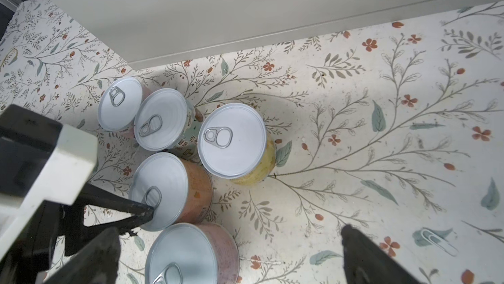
(1) Need depth of the pink can at pixel (x=126, y=94) from the camera.
A: 0.172 m B: 0.312 m
Solution: B
(2) how much do we shift the wrist sideways to center the fingers on the pink can at pixel (x=126, y=94)
A: 0.142 m right B: 0.142 m left
Solution: B
(3) What advance is still needed to bring the fingertips level with the silver-topped can at pixel (x=169, y=120)?
A: 0.177 m B: 0.125 m
Solution: A
